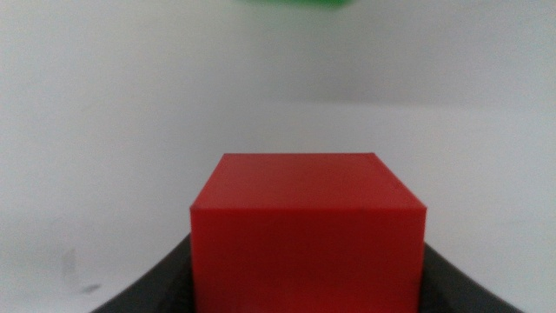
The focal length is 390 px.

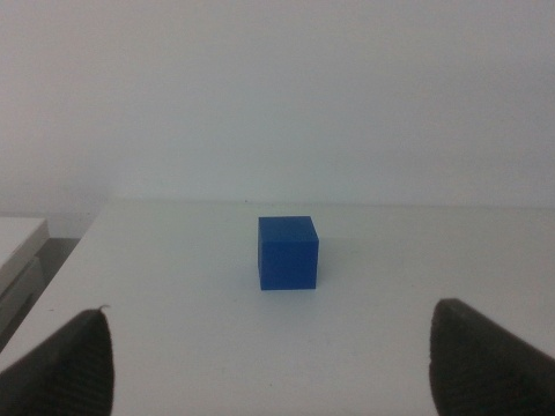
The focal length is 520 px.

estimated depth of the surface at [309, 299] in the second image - 45.8 cm
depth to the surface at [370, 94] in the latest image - 58.3 cm
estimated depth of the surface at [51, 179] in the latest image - 62.0 cm
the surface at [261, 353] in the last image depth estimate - 39.5 cm
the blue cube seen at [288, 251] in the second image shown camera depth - 44.4 cm
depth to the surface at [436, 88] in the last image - 58.2 cm
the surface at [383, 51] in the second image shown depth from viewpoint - 56.4 cm
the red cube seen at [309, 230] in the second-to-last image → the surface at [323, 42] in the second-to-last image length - 12.0 cm
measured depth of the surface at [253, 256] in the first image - 9.3 cm
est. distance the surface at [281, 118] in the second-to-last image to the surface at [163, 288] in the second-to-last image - 12.5 cm
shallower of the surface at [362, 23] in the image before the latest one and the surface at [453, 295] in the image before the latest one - the surface at [453, 295] in the image before the latest one
